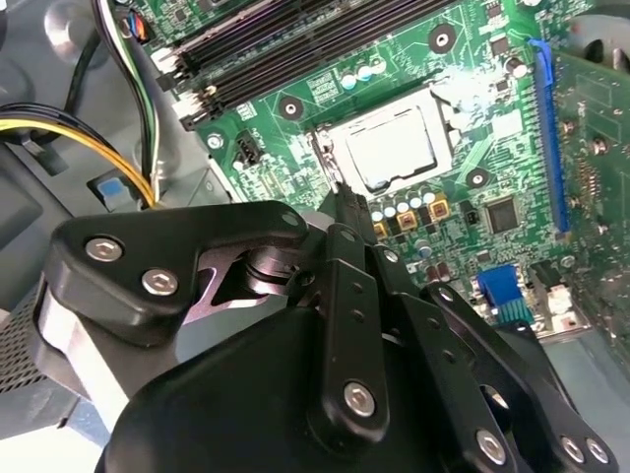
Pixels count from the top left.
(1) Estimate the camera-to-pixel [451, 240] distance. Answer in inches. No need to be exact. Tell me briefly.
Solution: Measured from the camera, pixel [451, 240] is 9 in away.
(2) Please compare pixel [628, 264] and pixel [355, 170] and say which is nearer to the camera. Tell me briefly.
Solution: Comparing pixel [628, 264] and pixel [355, 170], the smaller distance from the camera belongs to pixel [628, 264].
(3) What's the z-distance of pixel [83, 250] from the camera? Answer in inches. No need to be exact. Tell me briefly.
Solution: In this image, the depth of pixel [83, 250] is roughly 3 in.
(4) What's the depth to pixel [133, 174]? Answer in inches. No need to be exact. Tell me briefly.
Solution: Pixel [133, 174] has a depth from the camera of 7 in.
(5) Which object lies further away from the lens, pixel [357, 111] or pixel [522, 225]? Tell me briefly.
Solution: Of pixel [357, 111] and pixel [522, 225], the one sitting further away is pixel [522, 225].
